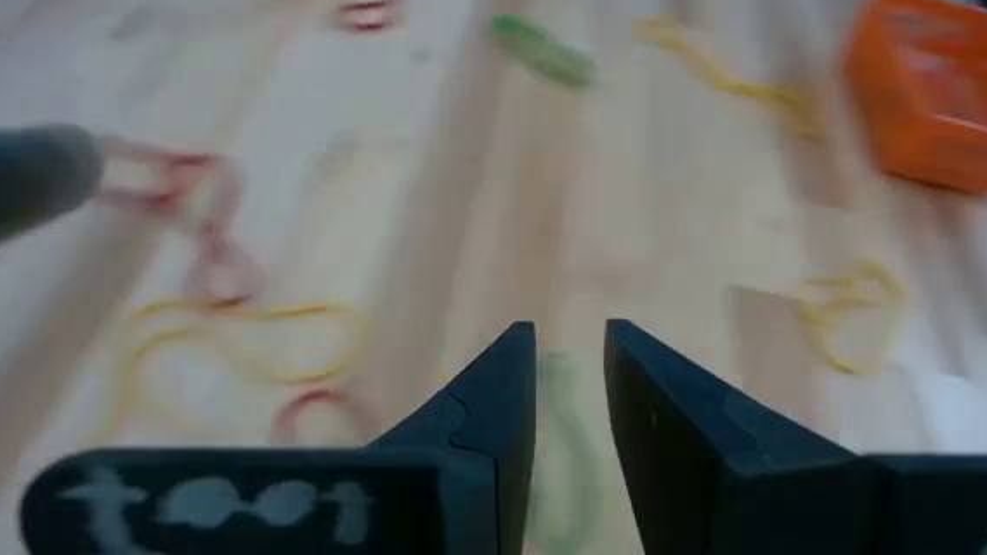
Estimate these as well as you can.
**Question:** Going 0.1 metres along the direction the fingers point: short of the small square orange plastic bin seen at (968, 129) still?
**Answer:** Yes

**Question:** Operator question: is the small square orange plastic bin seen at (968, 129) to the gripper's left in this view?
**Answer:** No

